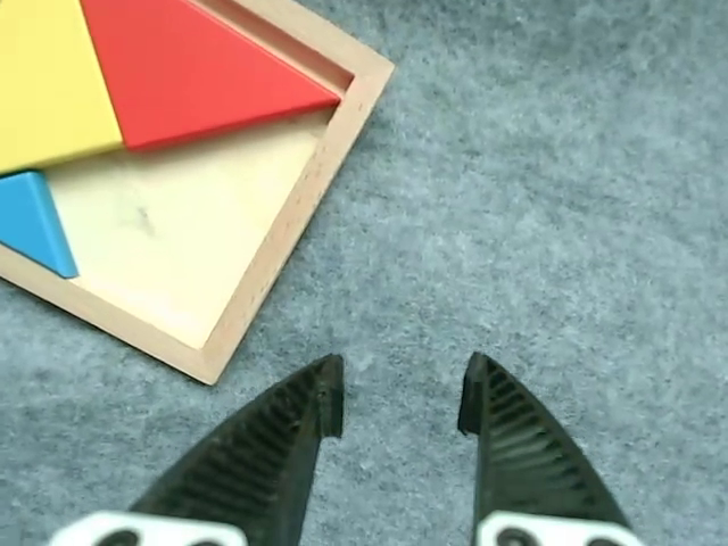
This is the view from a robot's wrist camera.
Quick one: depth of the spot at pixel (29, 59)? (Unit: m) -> about 0.160 m
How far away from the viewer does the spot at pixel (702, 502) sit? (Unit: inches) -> about 7.6 in
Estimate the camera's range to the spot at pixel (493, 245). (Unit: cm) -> about 18.3 cm
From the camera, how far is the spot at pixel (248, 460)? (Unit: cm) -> about 8.9 cm
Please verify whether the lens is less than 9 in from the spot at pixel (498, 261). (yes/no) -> yes
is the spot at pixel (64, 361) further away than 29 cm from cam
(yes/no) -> no
